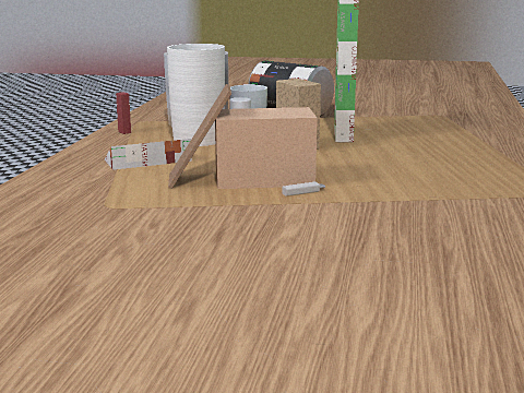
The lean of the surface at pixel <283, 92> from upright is 0°.
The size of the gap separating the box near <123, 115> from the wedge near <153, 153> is 4.7 inches.
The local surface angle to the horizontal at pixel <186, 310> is 0°.
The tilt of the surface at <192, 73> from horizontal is 90°.
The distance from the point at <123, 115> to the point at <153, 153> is 6.6 inches.
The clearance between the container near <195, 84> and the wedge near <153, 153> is 1.2 inches.
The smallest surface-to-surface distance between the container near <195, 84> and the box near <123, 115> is 2.7 inches.
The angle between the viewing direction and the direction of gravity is 72°.
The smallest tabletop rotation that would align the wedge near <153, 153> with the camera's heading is 67°.
